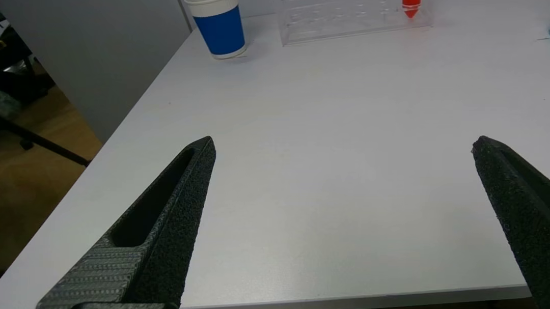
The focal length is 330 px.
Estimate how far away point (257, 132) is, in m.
0.36
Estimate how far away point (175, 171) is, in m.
0.10
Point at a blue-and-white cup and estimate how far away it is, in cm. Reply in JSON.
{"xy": [212, 2], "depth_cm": 46.7}
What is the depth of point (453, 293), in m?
0.21
